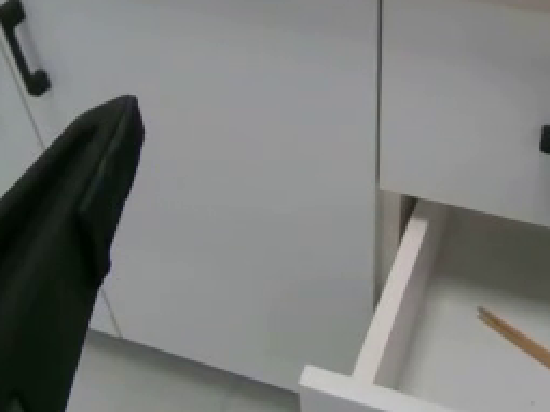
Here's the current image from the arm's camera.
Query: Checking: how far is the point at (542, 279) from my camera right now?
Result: 75.3 centimeters
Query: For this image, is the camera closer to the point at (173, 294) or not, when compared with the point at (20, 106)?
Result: nope
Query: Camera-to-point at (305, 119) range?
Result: 61.7 centimeters
